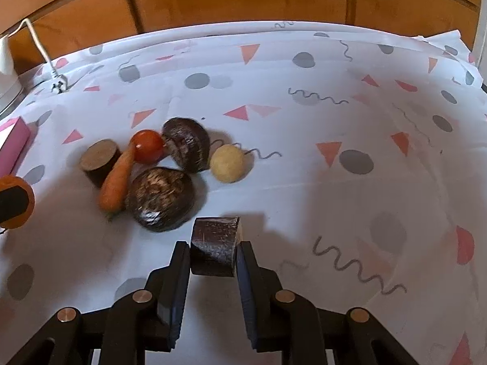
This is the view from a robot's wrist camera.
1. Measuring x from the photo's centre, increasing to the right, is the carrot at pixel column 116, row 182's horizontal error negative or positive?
negative
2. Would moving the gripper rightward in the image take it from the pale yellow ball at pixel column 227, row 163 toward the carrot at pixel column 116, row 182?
no
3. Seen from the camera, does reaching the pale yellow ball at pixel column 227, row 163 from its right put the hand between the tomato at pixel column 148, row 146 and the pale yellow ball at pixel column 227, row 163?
no
